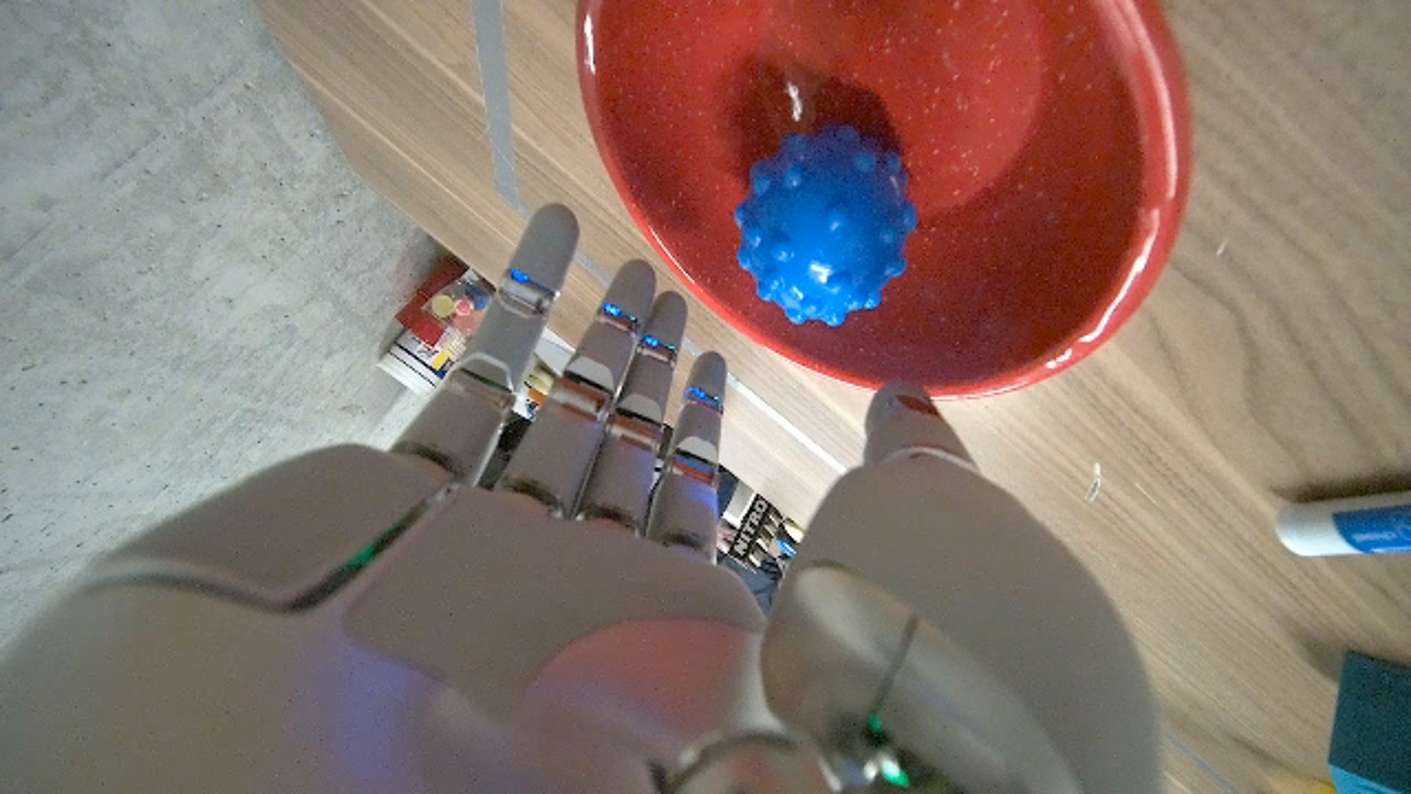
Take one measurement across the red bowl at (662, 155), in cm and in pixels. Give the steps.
Real size ≈ 15.9 cm
Opposite edges: (622, 198), (1185, 198)
Size in the image = 1185 - 622 = 563 px
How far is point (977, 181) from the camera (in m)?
0.16
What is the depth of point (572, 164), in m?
0.30
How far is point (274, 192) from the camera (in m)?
0.51
